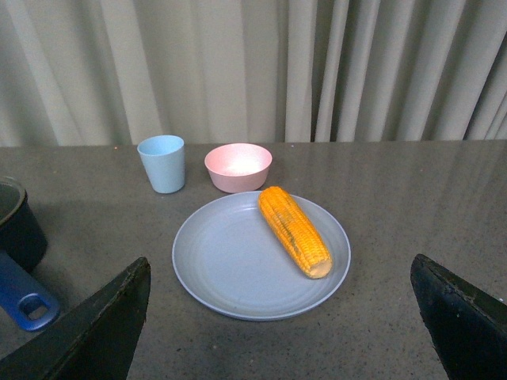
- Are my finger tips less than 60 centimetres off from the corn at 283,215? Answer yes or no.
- yes
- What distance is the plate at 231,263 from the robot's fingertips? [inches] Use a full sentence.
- The plate at 231,263 lies roughly 12.6 inches from the fingertips.
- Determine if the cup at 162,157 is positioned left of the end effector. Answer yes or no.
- yes
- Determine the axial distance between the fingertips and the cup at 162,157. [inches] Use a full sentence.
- In the gripper's forward direction, the gap from the tips to the cup at 162,157 measures 15.2 inches.
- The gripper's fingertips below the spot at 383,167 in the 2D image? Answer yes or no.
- Yes.
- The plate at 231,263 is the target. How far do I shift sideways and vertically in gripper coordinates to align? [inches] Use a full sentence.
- In gripper coordinates, pointing the fingers straight at the plate at 231,263 calls for a shift of 1.5 inches left and 8.4 inches down.
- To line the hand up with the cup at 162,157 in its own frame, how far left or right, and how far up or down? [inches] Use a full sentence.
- To center the cup at 162,157 on the tool axis, the gripper moves 6.1 inches left and 5.2 inches down.
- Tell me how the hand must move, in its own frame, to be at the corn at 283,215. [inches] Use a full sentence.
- In the gripper frame, the offset from the fingertips to the corn at 283,215 is 1.2 inches right, 6.5 inches down and 10.8 inches forward.
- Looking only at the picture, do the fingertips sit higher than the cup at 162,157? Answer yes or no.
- No.
